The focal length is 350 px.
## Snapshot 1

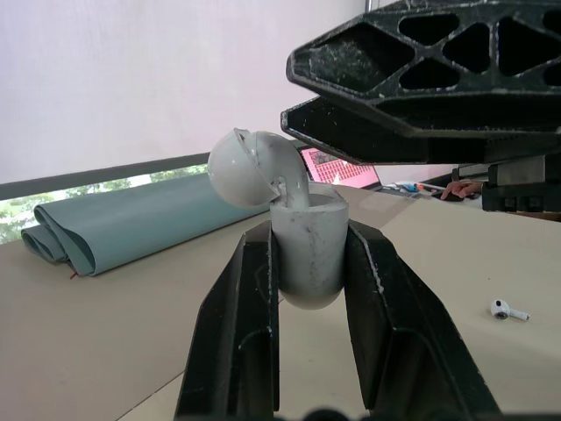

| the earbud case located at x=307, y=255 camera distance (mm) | 79 |
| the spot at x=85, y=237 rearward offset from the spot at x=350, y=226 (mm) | 286 |
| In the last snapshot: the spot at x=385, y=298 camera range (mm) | 63 |
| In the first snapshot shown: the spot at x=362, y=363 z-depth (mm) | 71 |
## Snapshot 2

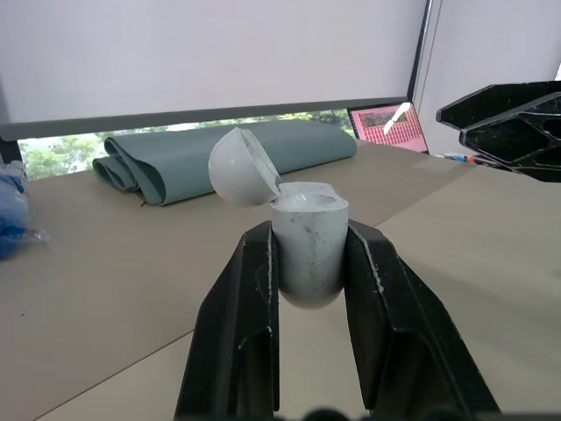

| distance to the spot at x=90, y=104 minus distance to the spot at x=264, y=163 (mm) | 558 |
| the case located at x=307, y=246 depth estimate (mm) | 80 |
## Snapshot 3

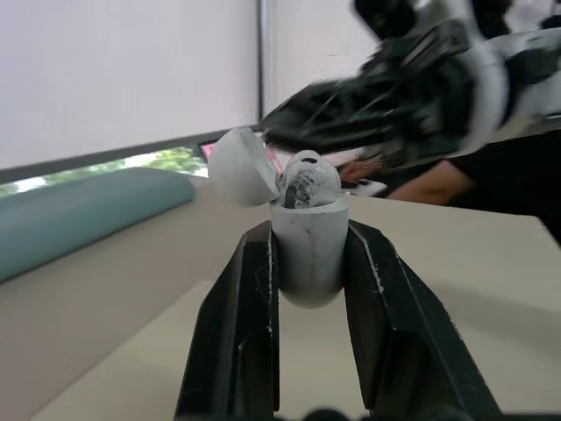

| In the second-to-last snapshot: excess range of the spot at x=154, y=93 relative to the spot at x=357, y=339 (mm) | 642 |
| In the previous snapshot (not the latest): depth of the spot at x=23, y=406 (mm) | 169 |
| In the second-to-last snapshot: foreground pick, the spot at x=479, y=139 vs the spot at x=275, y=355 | spot at x=275, y=355 |
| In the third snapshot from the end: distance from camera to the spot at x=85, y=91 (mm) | 670 |
